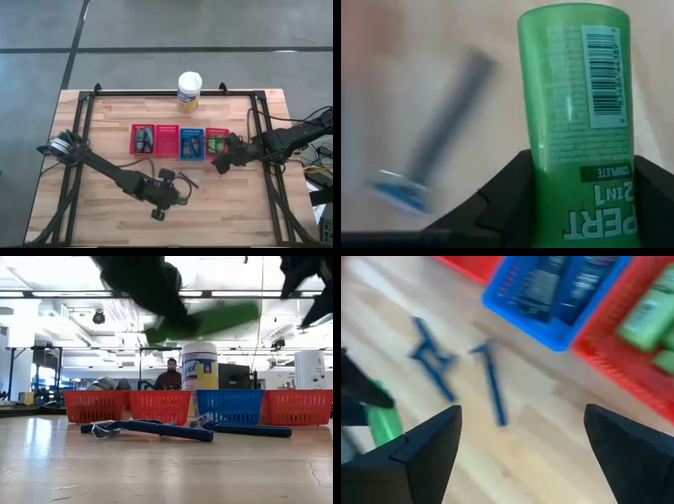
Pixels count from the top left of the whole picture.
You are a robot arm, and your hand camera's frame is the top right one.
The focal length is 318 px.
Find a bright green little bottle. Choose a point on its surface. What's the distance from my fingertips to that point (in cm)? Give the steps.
Where the fingertips would meet: at (582, 167), depth ≈ 11.0 cm
Bright green little bottle: at (574, 100), depth ≈ 8.6 cm
Ahead = object depth - fingertip depth = 8.6 - 11.0 = -2.4 cm
Right of the fingertips ≈ -0.4 cm
Down from the fingertips ≈ -2.2 cm
Straight-line distance = sqrt(ahead^2 + right^2 + down^2) = sqrt((-2.4)^2 + (-0.4)^2 + (-2.2)^2) = 3.3 cm
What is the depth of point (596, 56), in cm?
8.8
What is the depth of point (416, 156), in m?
0.21
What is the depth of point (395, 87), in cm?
22.4
